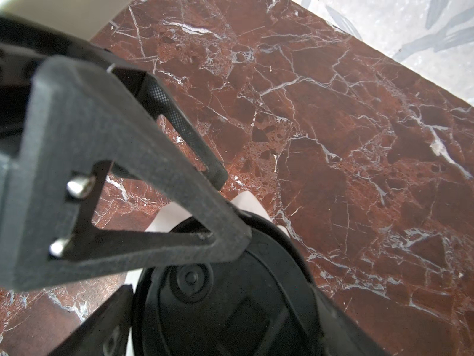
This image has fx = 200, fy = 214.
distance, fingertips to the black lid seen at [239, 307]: 13 mm
